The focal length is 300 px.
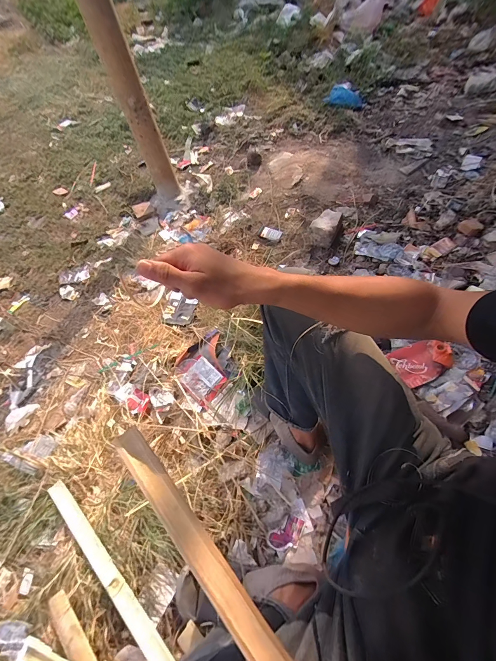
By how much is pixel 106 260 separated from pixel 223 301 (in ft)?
3.869

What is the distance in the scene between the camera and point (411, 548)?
0.365 meters

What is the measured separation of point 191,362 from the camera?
0.992 m

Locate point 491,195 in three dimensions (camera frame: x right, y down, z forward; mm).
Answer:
(975, -539, 1178)

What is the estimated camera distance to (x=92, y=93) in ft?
7.130

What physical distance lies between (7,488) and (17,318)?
631 millimetres

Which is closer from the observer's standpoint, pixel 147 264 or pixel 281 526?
pixel 147 264

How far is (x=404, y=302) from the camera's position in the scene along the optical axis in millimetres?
362

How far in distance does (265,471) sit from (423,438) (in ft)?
1.516

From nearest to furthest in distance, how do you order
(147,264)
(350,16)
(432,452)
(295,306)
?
(147,264) → (295,306) → (432,452) → (350,16)

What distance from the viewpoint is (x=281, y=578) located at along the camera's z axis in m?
0.601

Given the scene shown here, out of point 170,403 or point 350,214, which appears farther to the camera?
point 350,214

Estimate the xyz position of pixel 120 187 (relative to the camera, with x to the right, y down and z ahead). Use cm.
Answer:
(-64.2, -72.3, 155.5)

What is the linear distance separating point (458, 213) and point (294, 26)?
190.1 centimetres

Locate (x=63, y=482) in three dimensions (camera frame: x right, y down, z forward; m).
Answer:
(-0.491, 0.406, 0.834)

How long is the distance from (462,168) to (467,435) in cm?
115.6

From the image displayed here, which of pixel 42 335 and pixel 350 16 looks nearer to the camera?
pixel 42 335

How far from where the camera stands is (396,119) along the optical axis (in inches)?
60.83

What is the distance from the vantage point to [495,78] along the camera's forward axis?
4.731 feet

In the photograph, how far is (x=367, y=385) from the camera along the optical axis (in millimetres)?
465

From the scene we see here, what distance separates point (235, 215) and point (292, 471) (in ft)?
3.446

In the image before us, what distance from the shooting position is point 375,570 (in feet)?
1.180

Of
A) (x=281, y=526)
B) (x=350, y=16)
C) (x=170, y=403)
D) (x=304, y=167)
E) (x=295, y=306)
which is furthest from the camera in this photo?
(x=350, y=16)
